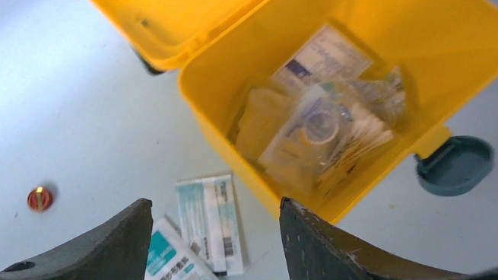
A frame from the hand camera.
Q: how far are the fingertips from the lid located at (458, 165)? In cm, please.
17.5
